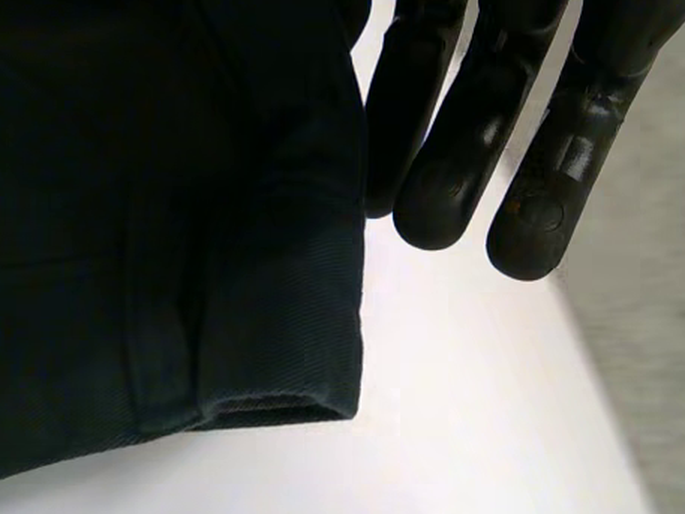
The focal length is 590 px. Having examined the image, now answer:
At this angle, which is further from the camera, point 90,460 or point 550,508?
point 550,508

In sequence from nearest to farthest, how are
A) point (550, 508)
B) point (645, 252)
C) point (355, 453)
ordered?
point (355, 453) < point (550, 508) < point (645, 252)

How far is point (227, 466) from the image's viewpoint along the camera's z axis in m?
0.230

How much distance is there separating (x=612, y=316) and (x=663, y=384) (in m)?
0.080

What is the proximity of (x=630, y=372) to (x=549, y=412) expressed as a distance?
160 mm

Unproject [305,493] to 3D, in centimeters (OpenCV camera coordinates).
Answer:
(-1.6, 10.2, 25.3)

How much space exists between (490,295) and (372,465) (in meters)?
0.222

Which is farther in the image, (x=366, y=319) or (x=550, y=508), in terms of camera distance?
(x=550, y=508)

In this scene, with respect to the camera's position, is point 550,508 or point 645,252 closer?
point 550,508

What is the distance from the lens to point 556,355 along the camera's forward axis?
0.543 meters

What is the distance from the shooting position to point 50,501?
0.178m

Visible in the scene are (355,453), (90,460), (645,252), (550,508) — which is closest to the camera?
(90,460)

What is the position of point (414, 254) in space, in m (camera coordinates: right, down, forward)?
(0.049, -0.002, 0.401)

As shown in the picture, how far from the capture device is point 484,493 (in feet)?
1.183

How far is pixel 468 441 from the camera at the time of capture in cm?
36.7

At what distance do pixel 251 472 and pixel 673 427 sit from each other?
50.2cm

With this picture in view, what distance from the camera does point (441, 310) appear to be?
1.312 feet

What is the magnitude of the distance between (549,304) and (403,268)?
0.846ft

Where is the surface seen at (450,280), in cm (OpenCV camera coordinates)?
(7.8, 1.7, 42.7)

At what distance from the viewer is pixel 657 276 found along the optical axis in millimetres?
560

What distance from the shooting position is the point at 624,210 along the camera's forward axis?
56.7 centimetres

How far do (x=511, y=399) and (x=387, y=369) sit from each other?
152mm

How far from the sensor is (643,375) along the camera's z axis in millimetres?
582
